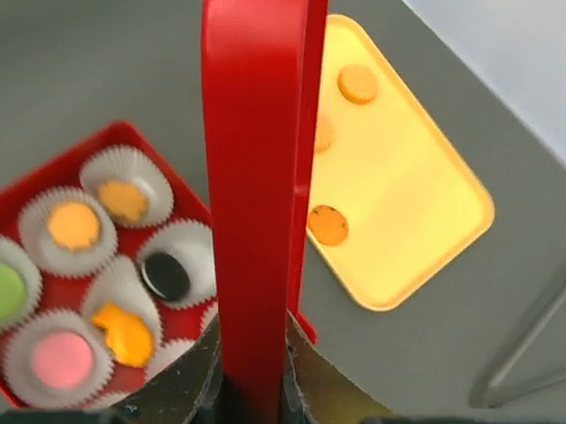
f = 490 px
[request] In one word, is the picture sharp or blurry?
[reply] Blurry
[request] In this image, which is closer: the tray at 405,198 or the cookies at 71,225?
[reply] the cookies
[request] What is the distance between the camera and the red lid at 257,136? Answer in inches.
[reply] 2.5 inches
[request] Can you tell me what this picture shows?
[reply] A gripper holds a red object upright above a grey surface, with a red box of small colourful items in paper cups on one side and a yellow tray with round orange pieces on the other.
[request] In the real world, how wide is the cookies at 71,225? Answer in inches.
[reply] 1.6 inches
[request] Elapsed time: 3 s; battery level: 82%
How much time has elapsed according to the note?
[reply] The note says 3 seconds have elapsed.
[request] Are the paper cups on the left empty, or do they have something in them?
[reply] Most have something in them
